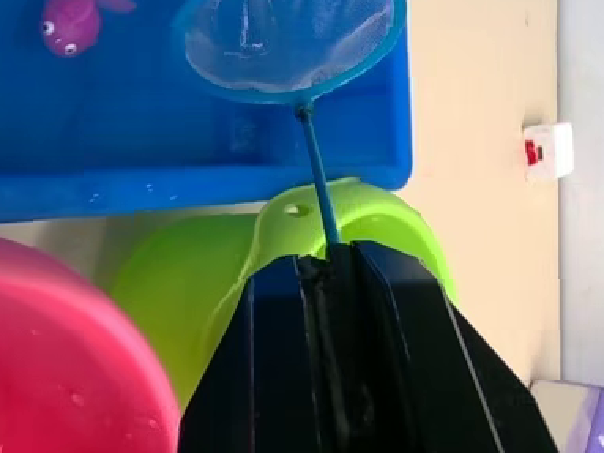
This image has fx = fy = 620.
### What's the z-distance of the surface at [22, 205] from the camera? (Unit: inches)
about 5 inches

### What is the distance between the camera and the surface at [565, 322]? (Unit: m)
about 0.61 metres

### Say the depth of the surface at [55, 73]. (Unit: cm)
about 21 centimetres

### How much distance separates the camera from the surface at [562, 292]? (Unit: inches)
about 24 inches

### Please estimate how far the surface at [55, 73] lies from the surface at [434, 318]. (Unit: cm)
about 18 centimetres

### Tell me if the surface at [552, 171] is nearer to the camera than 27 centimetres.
no

